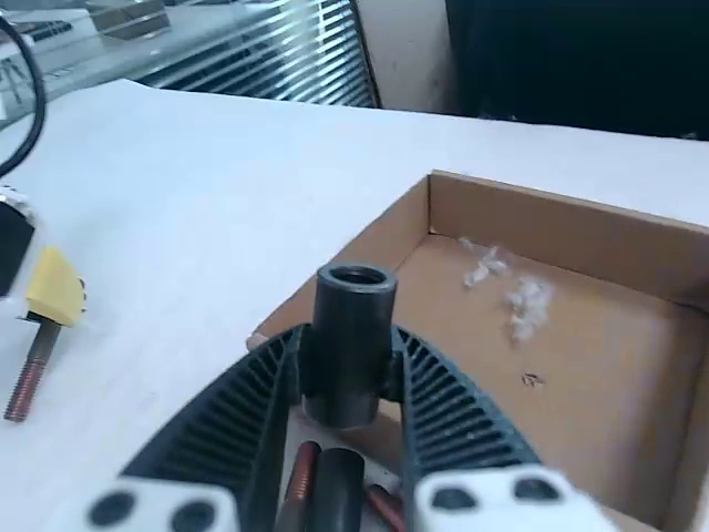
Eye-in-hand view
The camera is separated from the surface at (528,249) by 266 mm.
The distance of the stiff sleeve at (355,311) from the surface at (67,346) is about 221 mm.
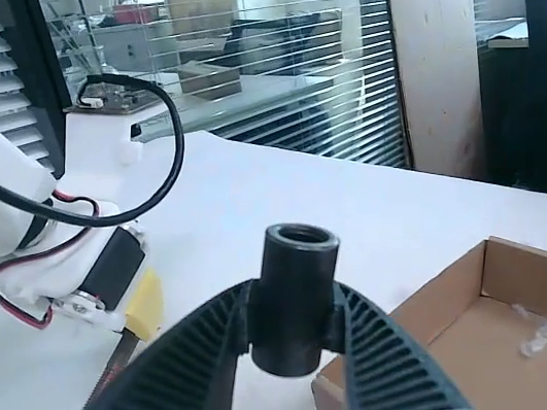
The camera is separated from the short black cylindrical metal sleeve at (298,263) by 103 mm.
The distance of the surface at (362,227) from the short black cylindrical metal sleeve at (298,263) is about 292 mm.
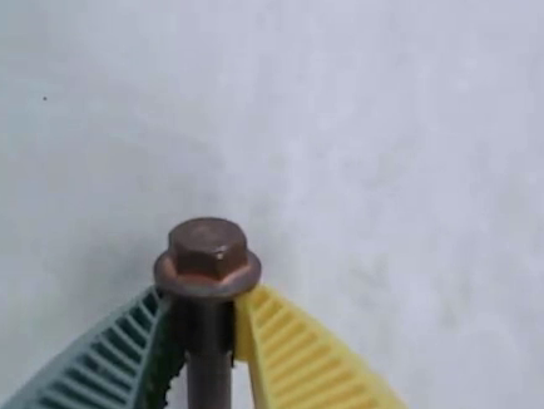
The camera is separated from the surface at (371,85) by 149 mm.
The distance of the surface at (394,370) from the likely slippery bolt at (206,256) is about 64 mm.
